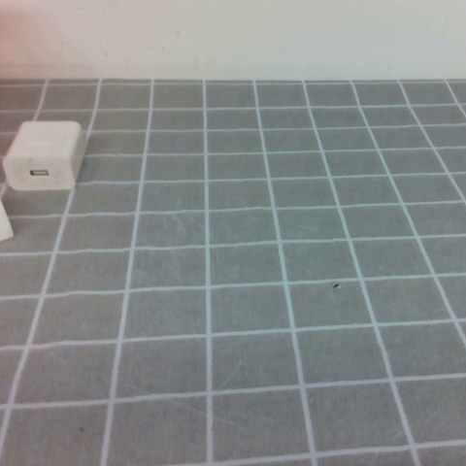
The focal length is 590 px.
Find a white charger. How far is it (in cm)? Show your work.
Location: (43, 160)
Edge pixels: (6, 155), (83, 155)
Size in pixels = 83 − 6 = 77 px
Real size ≈ 5.7 cm
Distance from the camera = focal length × real size ÷ size in pixels = 590 × 5.7 ÷ 77 = 43.7 cm
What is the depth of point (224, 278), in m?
0.38
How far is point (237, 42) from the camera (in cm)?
58.4
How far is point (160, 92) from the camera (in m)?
0.57
